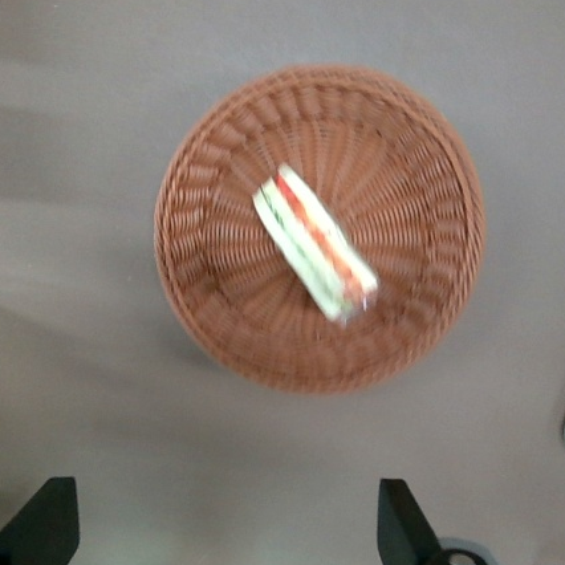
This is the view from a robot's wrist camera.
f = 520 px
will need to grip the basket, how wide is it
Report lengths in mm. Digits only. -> 289
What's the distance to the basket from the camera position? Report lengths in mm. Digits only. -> 519
